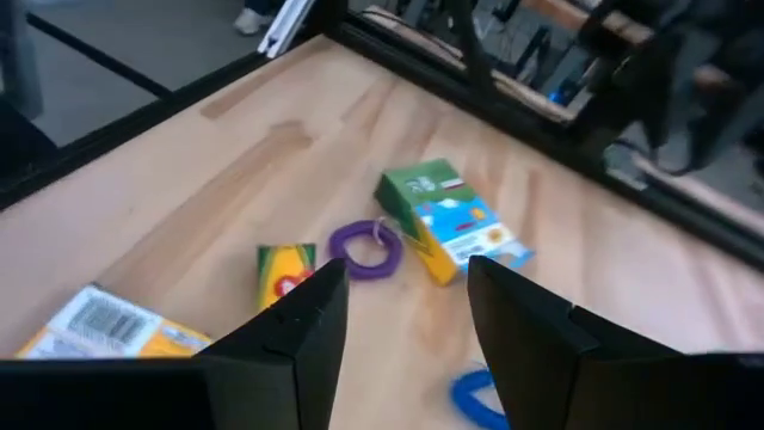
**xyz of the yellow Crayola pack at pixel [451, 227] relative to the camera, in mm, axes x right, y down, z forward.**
(53, 10, 290)

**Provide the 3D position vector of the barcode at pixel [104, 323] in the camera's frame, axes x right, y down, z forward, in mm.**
(-130, 52, 182)

